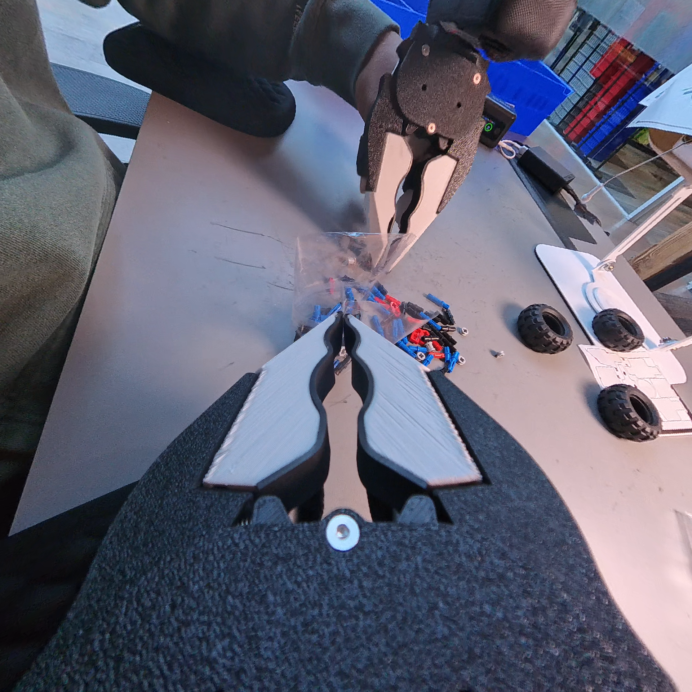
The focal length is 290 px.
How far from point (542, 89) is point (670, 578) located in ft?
2.708

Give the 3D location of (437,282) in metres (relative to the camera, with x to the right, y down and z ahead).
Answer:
(0.097, -0.067, 0.306)

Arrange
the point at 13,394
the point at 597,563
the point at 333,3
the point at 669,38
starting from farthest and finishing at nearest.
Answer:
the point at 669,38, the point at 333,3, the point at 597,563, the point at 13,394

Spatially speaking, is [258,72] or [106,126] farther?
[106,126]

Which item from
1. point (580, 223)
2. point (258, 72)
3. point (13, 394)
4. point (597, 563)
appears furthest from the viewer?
point (580, 223)

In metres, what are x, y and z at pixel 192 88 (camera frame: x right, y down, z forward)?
(-0.153, -0.257, 0.289)

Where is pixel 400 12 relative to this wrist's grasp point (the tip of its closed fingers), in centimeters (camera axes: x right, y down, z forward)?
(7.7, -46.1, 26.1)

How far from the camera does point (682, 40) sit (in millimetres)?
2908

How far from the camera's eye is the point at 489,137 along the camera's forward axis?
0.556 m

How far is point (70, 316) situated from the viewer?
0.170m

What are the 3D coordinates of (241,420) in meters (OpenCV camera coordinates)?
(-0.028, 0.020, 0.079)

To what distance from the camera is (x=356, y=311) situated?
17.7cm

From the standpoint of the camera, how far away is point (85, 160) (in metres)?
0.192

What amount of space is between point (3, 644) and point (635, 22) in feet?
19.439

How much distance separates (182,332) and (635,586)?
14.42 inches

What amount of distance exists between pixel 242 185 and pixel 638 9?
5.741 meters

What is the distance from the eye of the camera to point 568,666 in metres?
0.038

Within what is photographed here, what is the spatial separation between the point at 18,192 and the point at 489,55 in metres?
0.273

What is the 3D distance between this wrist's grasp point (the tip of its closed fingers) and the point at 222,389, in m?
0.090

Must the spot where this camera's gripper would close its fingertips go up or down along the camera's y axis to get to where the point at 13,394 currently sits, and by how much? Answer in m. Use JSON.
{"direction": "down", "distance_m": 0.038}

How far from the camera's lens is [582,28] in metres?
3.831

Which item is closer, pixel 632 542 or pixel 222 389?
pixel 222 389

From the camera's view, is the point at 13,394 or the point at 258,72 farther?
the point at 258,72

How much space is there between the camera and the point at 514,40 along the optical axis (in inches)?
5.56

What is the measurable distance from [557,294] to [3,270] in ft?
1.647

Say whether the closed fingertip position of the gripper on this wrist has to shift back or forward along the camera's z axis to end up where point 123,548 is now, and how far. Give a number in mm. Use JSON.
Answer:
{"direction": "back", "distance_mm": 100}

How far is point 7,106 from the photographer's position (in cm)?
15.0
